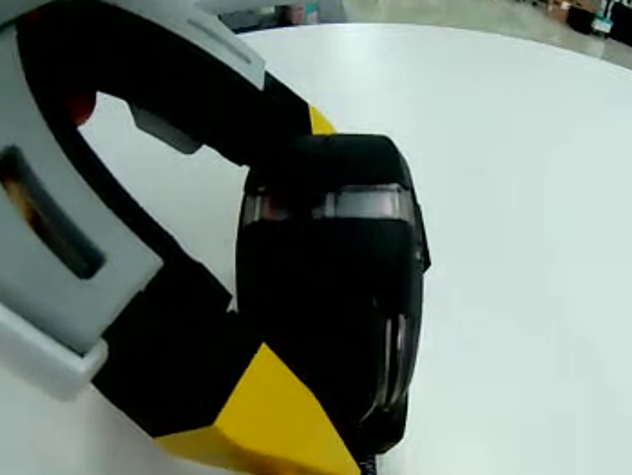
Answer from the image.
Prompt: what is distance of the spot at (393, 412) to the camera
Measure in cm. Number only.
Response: 9.3

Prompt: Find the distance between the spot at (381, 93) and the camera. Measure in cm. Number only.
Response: 28.6

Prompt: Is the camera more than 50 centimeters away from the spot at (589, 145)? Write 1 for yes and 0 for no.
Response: 0

